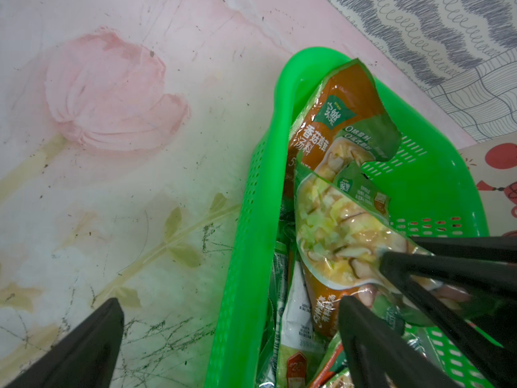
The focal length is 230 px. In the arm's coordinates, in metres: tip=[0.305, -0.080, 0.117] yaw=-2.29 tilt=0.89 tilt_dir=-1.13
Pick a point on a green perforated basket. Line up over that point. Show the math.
Green perforated basket: pixel (425, 179)
Going straight down, the gripper lands at: (177, 287)
Gap right in the image ≈ 0.260 m
Gap up in the image ≈ 0.098 m
Image right, in the arm's axes = (cos(yaw), sin(yaw)) = (cos(-2.29), sin(-2.29)) = (-0.659, -0.752)
Image up, in the arm's axes = (-sin(yaw), cos(yaw)) = (0.752, -0.659)
Move = gap right * image right + gap up * image up = 0.260 * (-0.659, -0.752) + 0.098 * (0.752, -0.659) = (-0.098, -0.260) m
Target = tip + move = (0.305, -0.080) + (-0.098, -0.260) = (0.207, -0.340) m
Distance to move = sqrt((-0.098)^2 + (-0.260)^2) = 0.278 m
Lined up before moving (within 0.02 m)? 0.278 >= 0.02, so no
